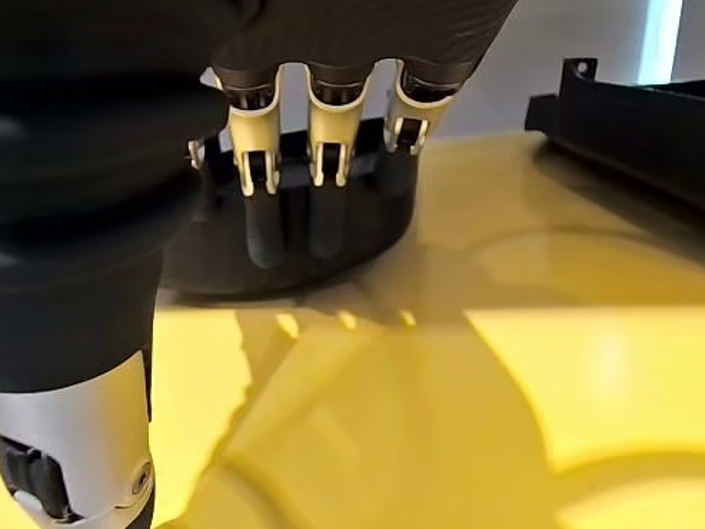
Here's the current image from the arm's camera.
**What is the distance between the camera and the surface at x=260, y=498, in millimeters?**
111 mm

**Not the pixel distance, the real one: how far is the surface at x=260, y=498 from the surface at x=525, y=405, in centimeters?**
7.7 cm

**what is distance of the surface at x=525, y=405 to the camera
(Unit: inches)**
5.2 in

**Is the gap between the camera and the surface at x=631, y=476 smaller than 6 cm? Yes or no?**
no

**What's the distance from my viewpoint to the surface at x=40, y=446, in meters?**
0.066 m

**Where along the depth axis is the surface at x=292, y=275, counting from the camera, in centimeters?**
17.6 cm

